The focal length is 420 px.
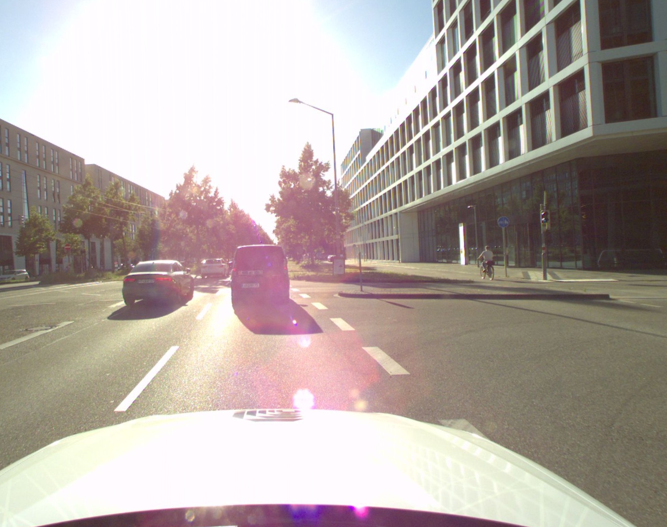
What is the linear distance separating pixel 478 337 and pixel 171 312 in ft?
23.9

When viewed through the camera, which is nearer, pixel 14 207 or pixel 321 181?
pixel 321 181

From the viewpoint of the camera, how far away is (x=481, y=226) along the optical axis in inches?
1534

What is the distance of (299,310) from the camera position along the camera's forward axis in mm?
10834

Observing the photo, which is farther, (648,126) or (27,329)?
(648,126)

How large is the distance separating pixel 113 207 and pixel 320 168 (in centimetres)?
2535

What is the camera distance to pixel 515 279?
22.4 metres

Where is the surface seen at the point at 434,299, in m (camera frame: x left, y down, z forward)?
(-2.83, 1.04, 13.05)

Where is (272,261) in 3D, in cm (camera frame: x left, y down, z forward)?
(177, -7, 1173)

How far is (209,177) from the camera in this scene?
39116mm

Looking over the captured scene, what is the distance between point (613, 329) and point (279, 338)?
5999 millimetres

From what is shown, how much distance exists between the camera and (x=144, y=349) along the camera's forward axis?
6468 millimetres

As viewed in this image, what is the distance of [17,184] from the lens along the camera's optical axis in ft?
203

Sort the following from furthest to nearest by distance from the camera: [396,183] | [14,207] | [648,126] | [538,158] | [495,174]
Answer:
[14,207]
[396,183]
[495,174]
[538,158]
[648,126]

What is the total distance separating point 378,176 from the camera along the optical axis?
66.9m

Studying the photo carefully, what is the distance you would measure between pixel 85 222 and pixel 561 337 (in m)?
40.4

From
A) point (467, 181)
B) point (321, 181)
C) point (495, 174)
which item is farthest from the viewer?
point (321, 181)

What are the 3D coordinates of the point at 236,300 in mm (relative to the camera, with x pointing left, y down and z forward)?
(2839, 1070, 11774)

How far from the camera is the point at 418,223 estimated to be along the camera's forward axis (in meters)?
56.0

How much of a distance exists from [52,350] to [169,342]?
1914 millimetres

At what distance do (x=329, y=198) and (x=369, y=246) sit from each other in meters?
40.8

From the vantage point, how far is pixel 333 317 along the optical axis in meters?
9.66

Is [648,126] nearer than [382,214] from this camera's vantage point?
Yes
